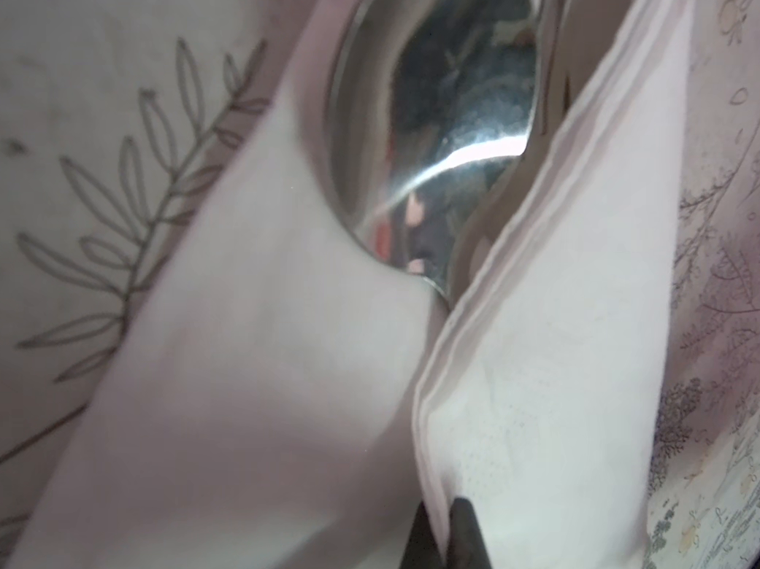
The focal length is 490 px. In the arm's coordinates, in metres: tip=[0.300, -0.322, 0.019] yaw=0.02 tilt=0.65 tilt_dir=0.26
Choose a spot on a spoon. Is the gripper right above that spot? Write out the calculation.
Spoon: pixel (435, 78)
Going straight down, the gripper lands at: (418, 499)
Error right in the picture ≈ -0.001 m
Error up in the picture ≈ 0.077 m
Picture right, in the arm's axes = (cos(yaw), sin(yaw)) = (cos(0.02), sin(0.02)) = (1.000, 0.020)
Picture up, in the arm's axes = (-sin(yaw), cos(yaw)) = (-0.020, 1.000)
Move = error right × picture right + error up × picture up = -0.001 × (1.000, 0.020) + 0.077 × (-0.020, 1.000) = (-0.003, 0.077) m
New position = tip + move = (0.300, -0.322) + (-0.003, 0.077) = (0.297, -0.245) m
Length of the move = √((-0.003)² + 0.077²) = 0.077 m
Lined up (within 0.02 m)? 0.077 ≥ 0.02, so no
